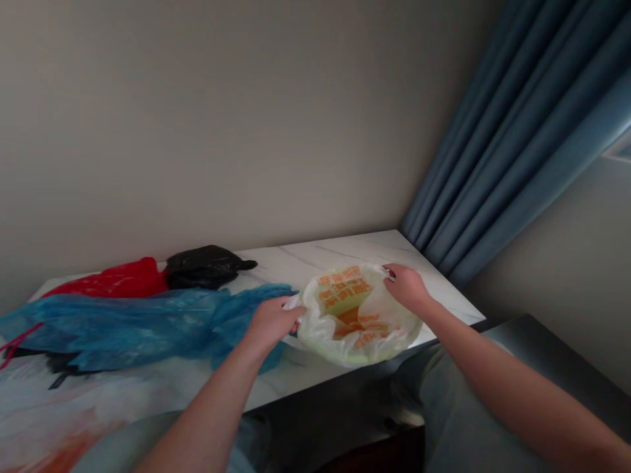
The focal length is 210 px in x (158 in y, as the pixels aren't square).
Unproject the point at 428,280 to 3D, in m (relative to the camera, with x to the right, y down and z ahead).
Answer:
(0.420, 0.219, 0.691)

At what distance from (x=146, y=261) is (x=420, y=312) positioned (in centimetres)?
78.9

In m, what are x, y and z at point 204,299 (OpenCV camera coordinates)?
(-0.263, 0.209, 0.582)

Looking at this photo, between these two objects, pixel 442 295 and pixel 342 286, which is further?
pixel 442 295

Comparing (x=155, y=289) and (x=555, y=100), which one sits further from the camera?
(x=155, y=289)

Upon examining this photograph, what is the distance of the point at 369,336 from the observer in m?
0.362

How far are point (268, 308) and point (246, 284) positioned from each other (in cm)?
35.7

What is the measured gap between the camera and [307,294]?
43.4 cm

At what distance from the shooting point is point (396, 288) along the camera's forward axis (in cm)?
39.0

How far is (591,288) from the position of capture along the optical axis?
38.4cm

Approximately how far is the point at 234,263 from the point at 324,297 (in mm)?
315

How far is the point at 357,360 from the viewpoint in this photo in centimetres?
32.7

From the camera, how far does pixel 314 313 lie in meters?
0.403

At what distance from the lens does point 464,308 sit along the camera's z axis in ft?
1.954

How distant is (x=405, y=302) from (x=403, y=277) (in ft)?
0.208

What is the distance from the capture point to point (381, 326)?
0.418 metres

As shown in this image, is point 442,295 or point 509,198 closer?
point 509,198

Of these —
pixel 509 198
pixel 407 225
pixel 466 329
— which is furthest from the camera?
pixel 407 225

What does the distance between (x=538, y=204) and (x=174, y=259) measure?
96.9 cm

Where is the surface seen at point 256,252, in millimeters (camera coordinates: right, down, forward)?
(-220, 83, 885)

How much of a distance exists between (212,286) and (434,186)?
2.669ft

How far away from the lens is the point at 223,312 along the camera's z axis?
638mm

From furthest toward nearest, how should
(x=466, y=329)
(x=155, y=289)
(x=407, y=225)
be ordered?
(x=407, y=225), (x=155, y=289), (x=466, y=329)
